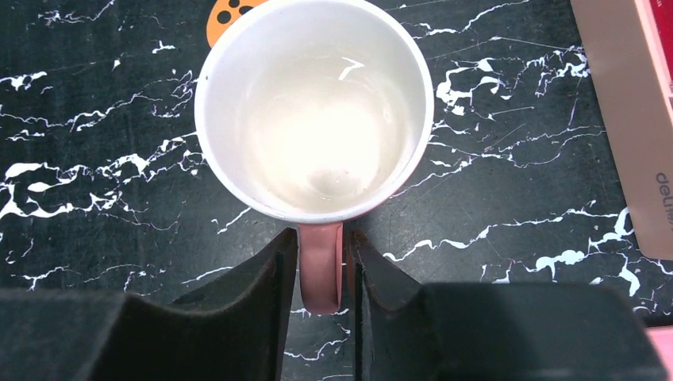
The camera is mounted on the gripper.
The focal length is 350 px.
point (564, 28) z distance from camera:
21.6 centimetres
distance point (564, 28) to point (126, 225):
31.0 centimetres
distance from camera to point (22, 72):
24.3 centimetres
camera depth of point (23, 100):
24.0 centimetres
farther of point (452, 222) and point (337, 24):
point (452, 222)
straight-line distance point (22, 72) to point (452, 222):
31.4 centimetres
range point (536, 230) to point (337, 24):
16.7 centimetres
